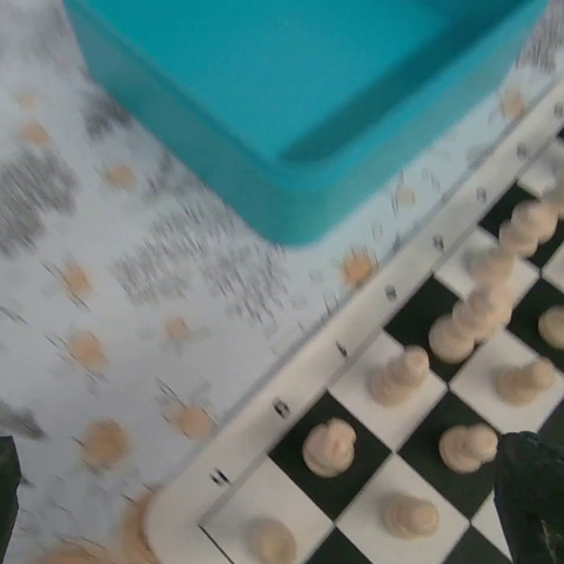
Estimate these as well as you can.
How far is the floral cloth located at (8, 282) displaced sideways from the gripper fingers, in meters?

Something like 0.117 m to the left.

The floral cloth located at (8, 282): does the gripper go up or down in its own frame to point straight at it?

The gripper should go down.

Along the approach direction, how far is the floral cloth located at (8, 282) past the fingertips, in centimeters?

It's 14.7 cm.

